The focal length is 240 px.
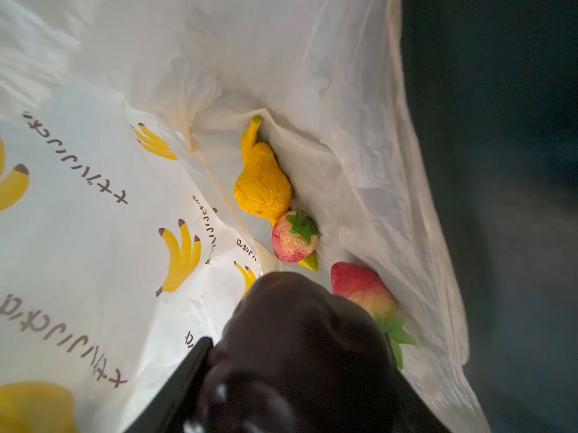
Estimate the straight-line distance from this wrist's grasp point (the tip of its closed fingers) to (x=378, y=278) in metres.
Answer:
0.114

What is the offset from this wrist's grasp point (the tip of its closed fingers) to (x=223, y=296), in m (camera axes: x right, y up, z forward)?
(-0.066, -0.031, 0.161)

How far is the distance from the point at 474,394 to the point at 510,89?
0.149 metres

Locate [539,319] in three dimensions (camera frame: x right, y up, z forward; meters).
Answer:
(0.100, -0.039, 0.101)

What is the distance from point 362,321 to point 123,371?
166 mm

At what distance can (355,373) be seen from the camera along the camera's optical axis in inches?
2.53

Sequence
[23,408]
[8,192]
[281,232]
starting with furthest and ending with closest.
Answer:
[281,232] → [8,192] → [23,408]

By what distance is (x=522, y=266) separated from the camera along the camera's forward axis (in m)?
0.098

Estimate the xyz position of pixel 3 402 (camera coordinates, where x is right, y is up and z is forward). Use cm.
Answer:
(-12.7, -7.7, 10.7)

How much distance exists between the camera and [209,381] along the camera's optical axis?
63 millimetres

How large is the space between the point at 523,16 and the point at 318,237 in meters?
0.212

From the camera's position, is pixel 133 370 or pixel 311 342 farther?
pixel 133 370

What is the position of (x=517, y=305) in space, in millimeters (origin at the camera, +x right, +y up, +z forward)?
(97, -35, 107)

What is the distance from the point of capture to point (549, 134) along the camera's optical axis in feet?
0.242

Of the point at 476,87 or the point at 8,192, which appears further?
the point at 8,192

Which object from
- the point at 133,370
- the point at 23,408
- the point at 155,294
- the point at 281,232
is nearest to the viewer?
the point at 23,408

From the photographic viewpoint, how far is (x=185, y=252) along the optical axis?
0.737ft

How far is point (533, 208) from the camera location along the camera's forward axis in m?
0.086

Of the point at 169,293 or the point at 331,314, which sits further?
the point at 169,293

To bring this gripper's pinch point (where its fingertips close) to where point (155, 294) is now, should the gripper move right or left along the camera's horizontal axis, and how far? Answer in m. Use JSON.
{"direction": "left", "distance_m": 0.105}

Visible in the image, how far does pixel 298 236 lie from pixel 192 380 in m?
0.187

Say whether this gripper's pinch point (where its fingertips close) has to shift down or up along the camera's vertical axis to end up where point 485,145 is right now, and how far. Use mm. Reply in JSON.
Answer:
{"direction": "up", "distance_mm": 72}

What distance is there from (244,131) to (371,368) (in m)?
0.271

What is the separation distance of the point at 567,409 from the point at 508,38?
0.142m

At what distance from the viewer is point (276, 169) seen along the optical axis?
268mm

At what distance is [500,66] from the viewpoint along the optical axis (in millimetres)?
76

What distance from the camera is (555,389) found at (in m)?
0.109
